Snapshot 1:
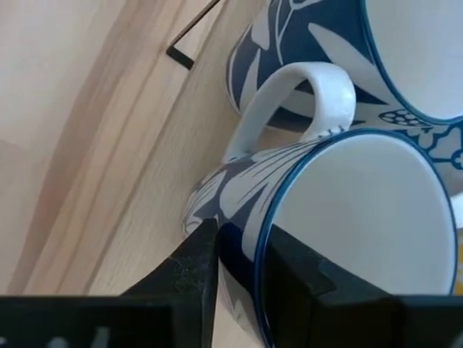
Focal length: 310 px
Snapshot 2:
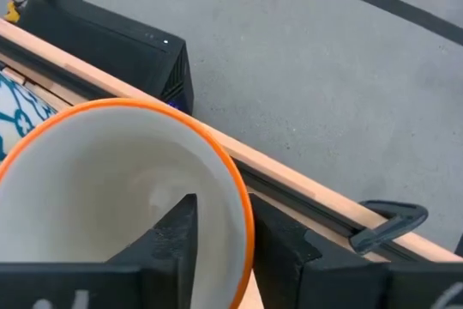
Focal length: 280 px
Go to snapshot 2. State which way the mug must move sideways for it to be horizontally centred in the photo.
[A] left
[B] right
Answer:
[B] right
